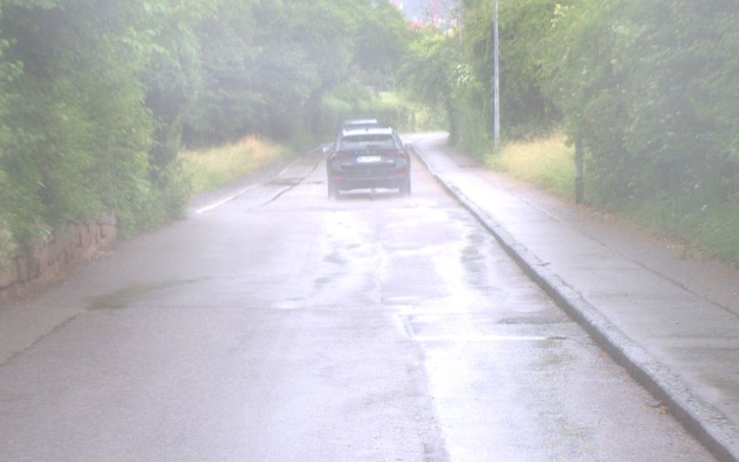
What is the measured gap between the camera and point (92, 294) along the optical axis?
26.5 m

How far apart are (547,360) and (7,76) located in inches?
183

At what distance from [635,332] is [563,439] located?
222 inches

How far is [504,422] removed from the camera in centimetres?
1442

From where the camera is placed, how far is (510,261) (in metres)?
32.9

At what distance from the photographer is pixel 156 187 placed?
3778cm

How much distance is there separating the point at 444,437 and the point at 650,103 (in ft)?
61.5

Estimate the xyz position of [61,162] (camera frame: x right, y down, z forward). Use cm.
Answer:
(-277, -61, 2429)

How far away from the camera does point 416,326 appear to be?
21955 millimetres

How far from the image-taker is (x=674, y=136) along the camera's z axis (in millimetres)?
31565

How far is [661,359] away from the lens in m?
16.8

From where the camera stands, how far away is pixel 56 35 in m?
23.5

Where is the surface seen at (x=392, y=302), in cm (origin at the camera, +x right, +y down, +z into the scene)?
(22, 66, 2546)

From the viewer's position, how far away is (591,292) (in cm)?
2392

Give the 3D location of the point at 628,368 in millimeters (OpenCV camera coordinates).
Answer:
(1702, 898, 17801)

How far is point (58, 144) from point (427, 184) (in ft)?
104
